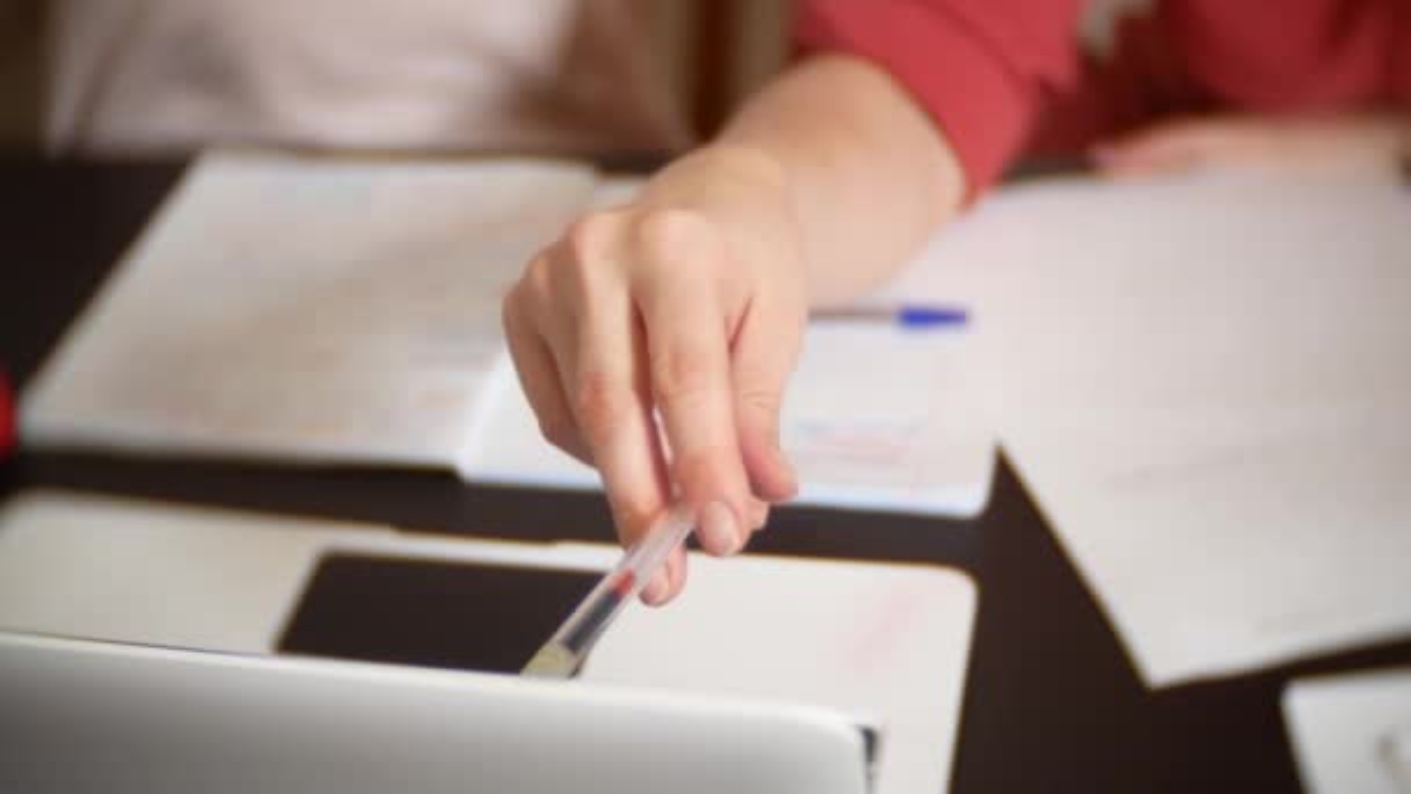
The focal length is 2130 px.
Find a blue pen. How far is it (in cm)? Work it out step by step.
Location: (899, 316)
Edge pixels: (813, 314), (968, 316)
Apparent size = √((968 − 813)² + (316 − 314)²) = 155 px
Actual size ≈ 5.5 cm
Distance from the camera = focal length × actual size ÷ apparent size = 2130 × 5.5 ÷ 155 = 75.6 cm
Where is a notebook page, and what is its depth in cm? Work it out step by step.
Location: (307, 312)
Edge pixels: (29, 400), (590, 191)
Apparent size = √((590 − 29)² + (400 − 191)²) = 599 px
Actual size ≈ 22.1 cm
Distance from the camera = focal length × actual size ÷ apparent size = 2130 × 22.1 ÷ 599 = 78.6 cm
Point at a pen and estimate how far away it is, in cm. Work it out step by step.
Location: (611, 595)
Edge pixels: (537, 676), (688, 509)
Apparent size = √((688 − 537)² + (676 − 509)²) = 225 px
Actual size ≈ 5.9 cm
Distance from the camera = focal length × actual size ÷ apparent size = 2130 × 5.9 ÷ 225 = 55.9 cm
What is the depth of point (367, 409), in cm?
73.4
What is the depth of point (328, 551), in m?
0.687
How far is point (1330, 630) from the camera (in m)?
0.633
